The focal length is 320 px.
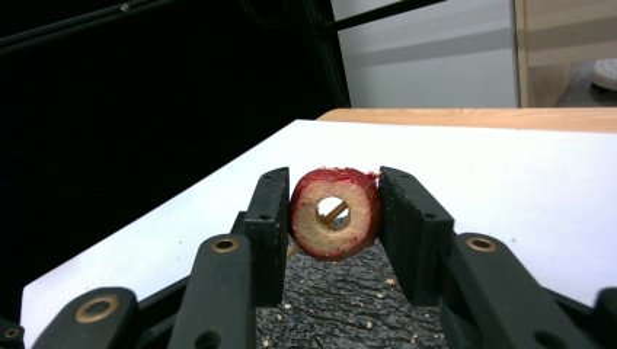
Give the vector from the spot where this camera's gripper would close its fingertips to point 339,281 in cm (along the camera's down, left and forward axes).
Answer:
(7.3, -1.5, 12.1)

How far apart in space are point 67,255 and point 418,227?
1388 millimetres

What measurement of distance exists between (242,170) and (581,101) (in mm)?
1895

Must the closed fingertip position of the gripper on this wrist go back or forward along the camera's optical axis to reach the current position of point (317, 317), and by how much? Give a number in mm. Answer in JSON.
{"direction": "forward", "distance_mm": 102}

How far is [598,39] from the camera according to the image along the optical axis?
114.3 cm

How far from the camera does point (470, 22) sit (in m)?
1.334

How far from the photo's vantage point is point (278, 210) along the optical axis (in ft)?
0.255

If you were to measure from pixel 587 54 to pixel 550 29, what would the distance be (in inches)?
6.25

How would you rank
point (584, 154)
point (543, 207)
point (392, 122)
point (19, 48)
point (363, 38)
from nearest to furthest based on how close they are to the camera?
1. point (543, 207)
2. point (584, 154)
3. point (392, 122)
4. point (19, 48)
5. point (363, 38)

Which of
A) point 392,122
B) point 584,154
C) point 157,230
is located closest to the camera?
point 584,154

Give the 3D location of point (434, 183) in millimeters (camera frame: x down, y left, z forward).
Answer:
(10, -125, 312)

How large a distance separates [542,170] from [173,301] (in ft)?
1.025

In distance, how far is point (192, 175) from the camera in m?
1.364

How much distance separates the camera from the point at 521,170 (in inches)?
11.12

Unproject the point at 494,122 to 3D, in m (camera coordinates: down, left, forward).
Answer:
(-0.065, -0.235, 0.397)

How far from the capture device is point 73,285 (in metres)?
0.391

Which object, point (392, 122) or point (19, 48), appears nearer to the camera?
point (392, 122)

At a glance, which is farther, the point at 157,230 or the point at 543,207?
the point at 157,230

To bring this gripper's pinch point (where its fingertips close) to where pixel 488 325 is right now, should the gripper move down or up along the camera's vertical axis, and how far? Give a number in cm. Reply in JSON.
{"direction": "down", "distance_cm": 1.8}

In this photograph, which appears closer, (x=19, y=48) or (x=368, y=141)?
(x=368, y=141)

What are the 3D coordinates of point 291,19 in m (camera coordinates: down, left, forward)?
(-0.773, 0.080, 1.573)

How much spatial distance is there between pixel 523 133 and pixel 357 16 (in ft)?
3.888

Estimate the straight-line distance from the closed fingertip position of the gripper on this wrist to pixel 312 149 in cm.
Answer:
39.2

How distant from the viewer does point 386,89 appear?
1.763m

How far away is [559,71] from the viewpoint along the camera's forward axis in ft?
5.182

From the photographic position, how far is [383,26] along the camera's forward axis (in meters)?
1.606

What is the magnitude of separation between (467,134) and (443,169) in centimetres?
7.7
